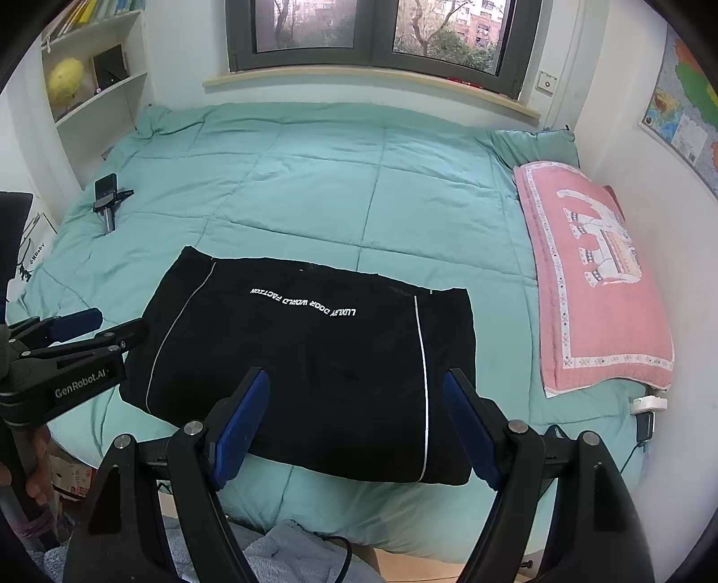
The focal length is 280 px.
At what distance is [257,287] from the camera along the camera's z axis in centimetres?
39.5

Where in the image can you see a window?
[372,32]

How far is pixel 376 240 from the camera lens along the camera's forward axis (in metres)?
0.541

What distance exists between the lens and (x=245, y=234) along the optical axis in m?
0.548

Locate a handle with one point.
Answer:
(107, 197)

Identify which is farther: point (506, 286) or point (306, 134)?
point (306, 134)

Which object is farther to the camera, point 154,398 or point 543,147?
point 543,147

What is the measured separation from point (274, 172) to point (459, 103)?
2.113 ft

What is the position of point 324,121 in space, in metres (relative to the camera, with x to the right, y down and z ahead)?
(-0.115, -0.586, 0.769)

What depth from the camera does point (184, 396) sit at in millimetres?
283

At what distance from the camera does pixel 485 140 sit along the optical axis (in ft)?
2.305

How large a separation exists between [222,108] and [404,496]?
1.225 metres

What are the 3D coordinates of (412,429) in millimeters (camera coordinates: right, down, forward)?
(63, 154, 293)

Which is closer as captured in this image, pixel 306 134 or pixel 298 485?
pixel 298 485

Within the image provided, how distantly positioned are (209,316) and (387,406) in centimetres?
27.2

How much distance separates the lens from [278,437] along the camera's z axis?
0.289m

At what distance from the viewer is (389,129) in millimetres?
746

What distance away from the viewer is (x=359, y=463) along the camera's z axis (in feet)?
0.893

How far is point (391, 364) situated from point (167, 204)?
28.68 inches

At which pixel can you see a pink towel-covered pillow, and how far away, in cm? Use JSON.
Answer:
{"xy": [592, 278], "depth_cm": 39.3}
